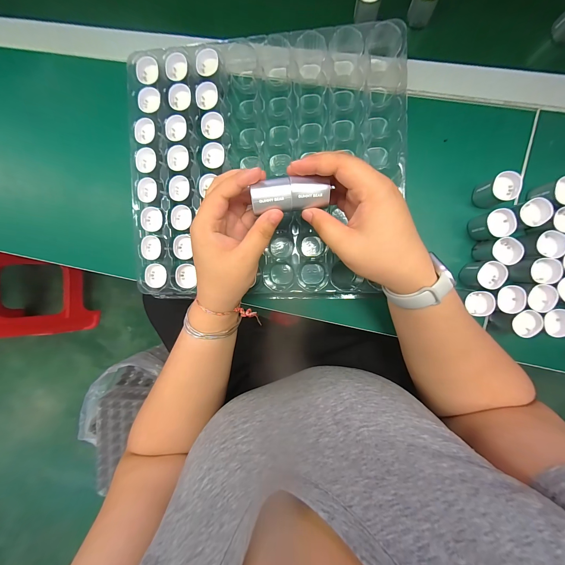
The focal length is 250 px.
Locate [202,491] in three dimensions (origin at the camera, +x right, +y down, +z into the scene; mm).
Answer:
(-63, 164, 195)

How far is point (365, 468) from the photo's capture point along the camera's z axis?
0.17m

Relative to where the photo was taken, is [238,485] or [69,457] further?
[69,457]

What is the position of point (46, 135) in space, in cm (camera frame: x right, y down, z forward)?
(-40.7, -25.4, 42.8)

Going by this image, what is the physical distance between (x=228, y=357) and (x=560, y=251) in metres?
0.39

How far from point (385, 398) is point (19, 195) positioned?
2.011 ft

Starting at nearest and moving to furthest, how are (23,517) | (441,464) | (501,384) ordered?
(441,464) < (501,384) < (23,517)

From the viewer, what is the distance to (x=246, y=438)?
218 millimetres

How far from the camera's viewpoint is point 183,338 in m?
0.27

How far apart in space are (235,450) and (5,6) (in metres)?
2.26

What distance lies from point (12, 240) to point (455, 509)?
2.258 ft

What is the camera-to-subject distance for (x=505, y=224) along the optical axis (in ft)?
0.90

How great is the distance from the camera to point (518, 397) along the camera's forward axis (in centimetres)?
25.1

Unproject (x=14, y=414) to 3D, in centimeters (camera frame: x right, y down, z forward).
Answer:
(-135.4, 66.7, 125.5)

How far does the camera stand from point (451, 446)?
18.4 centimetres

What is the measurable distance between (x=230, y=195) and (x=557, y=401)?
5.159 feet

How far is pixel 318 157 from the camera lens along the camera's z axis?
195 millimetres

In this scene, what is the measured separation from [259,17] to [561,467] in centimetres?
176.7

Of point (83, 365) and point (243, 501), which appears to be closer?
point (243, 501)

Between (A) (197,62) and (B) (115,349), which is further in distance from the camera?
(B) (115,349)

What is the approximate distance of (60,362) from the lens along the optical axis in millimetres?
1171

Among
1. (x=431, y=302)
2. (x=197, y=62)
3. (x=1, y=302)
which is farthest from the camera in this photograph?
(x=1, y=302)

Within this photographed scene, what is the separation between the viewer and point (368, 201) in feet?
0.62
